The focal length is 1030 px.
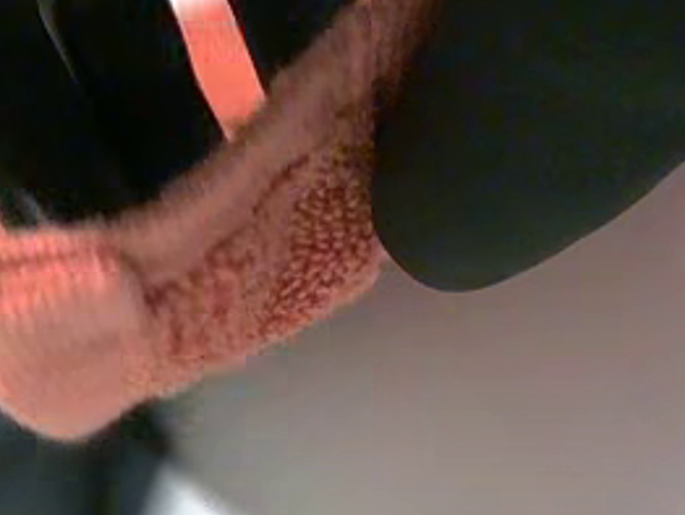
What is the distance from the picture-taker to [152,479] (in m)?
0.333

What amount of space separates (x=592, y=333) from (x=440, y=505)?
53 millimetres

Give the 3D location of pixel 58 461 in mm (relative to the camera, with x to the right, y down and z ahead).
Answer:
(-91, 65, 318)

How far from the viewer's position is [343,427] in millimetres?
280

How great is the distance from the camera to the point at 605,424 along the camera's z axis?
8.77 inches

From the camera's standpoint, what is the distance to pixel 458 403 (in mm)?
255

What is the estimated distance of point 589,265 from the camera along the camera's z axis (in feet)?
0.810

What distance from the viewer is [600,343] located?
0.765ft

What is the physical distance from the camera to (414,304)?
284mm

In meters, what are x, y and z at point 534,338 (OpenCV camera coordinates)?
(0.044, 0.019, 0.247)

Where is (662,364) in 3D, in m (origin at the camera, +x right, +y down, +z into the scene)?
(0.065, 0.022, 0.220)

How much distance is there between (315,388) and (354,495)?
42 millimetres

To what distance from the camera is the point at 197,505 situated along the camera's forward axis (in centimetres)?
31.4

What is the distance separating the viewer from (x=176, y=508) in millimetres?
320
